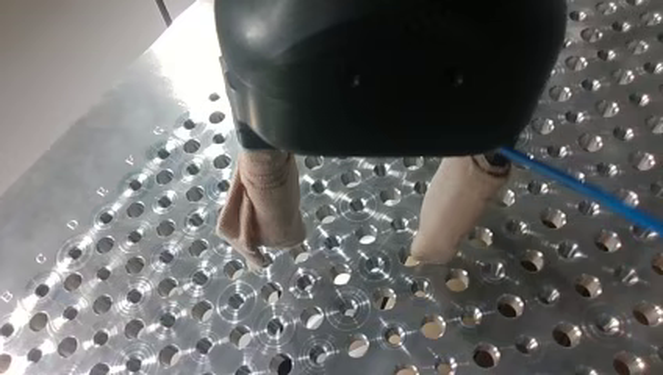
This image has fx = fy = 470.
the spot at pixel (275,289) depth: 7.5 inches
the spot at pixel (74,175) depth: 9.4 inches
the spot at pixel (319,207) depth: 8.1 inches
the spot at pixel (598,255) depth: 6.9 inches
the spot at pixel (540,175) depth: 7.7 inches
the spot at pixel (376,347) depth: 6.8 inches
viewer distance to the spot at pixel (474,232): 7.4 inches
